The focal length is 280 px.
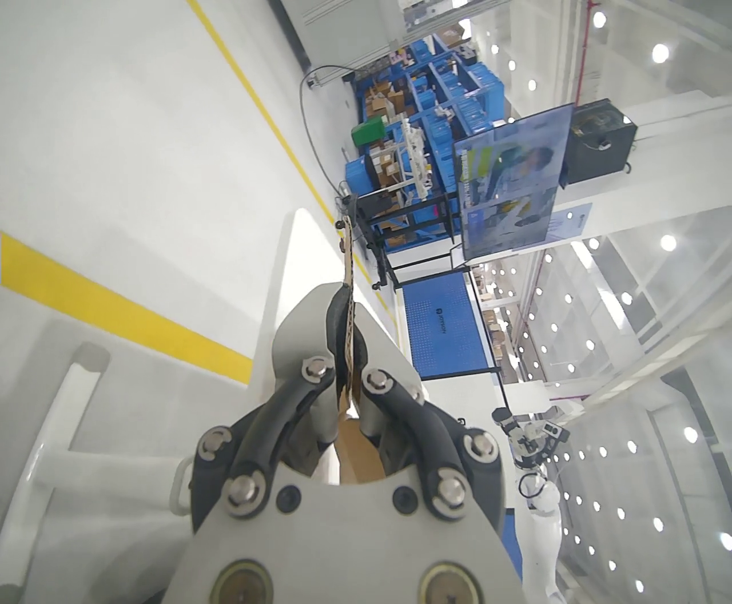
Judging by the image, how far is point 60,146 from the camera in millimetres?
583

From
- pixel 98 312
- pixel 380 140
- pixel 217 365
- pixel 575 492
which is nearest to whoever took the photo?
pixel 98 312

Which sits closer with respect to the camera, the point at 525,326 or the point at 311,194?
the point at 311,194

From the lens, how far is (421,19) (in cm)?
247.3

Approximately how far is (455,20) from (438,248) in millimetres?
2307

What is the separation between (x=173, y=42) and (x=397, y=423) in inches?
62.39

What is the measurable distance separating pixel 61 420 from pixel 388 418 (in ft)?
2.398

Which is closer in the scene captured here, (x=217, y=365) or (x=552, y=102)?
(x=217, y=365)

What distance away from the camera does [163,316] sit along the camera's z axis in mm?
760

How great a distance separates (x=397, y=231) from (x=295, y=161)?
1.432m

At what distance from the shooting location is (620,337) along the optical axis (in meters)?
4.123

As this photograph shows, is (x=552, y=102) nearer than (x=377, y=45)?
No

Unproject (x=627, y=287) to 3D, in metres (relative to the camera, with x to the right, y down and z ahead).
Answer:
(4.476, -0.316, 4.153)

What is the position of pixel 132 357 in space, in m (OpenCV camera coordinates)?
(-0.536, 0.124, 0.656)

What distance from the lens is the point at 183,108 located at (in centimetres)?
98.8

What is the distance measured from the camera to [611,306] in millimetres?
4239

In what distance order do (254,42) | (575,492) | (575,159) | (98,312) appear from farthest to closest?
(575,492), (575,159), (254,42), (98,312)

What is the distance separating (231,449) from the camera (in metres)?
0.068

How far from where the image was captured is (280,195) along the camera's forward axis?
1571 millimetres

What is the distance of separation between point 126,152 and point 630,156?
4.586 meters

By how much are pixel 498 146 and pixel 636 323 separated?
4.224 m

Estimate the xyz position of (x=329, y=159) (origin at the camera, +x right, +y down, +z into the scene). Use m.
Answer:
(-0.193, -1.420, 2.619)

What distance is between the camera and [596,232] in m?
3.280
